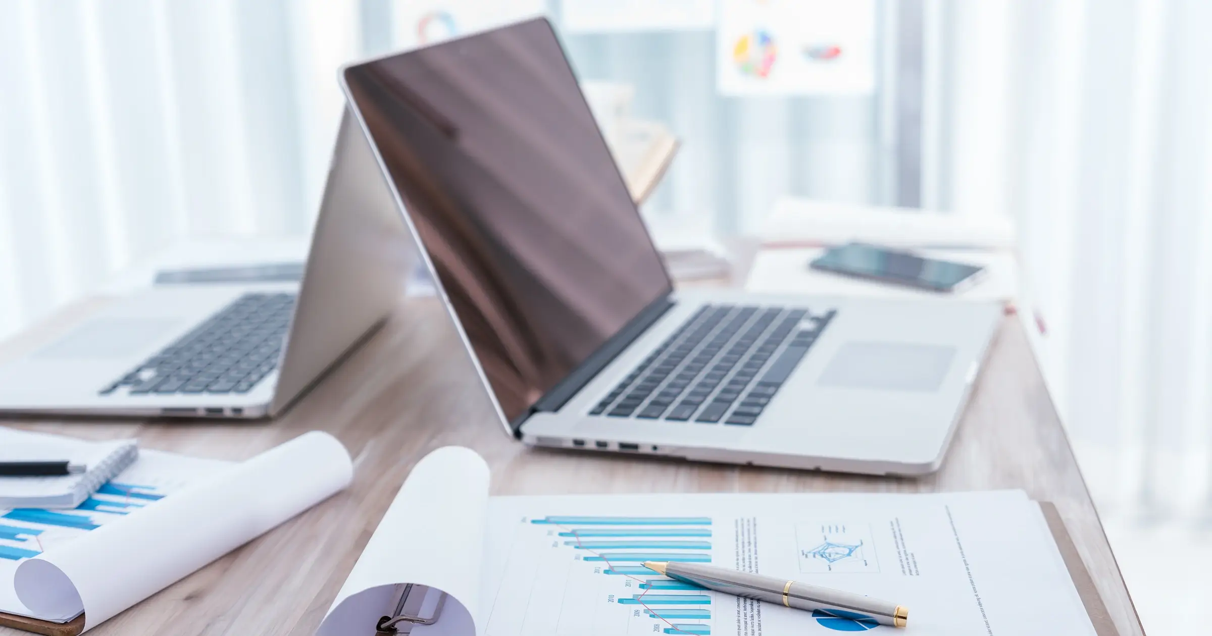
What distance is the silver pen at (x=782, y=592) from the camera at? I need it in centimetres. Return JSON.
Answer:
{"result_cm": 80.3}
Which of the smartphone at (x=898, y=268) and the laptop keyboard at (x=718, y=366) is the camera farther from? Return JSON.
Answer:
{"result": "smartphone"}
What's the distance from my viewpoint to the laptop screen at (x=512, y=201)? I need it in centimetres. Return JSON.
Answer:
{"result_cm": 107.3}
How far is the surface at (x=763, y=473) from me, looking through this camera? I need it in centimetres. Return JSON.
Answer:
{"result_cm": 93.2}
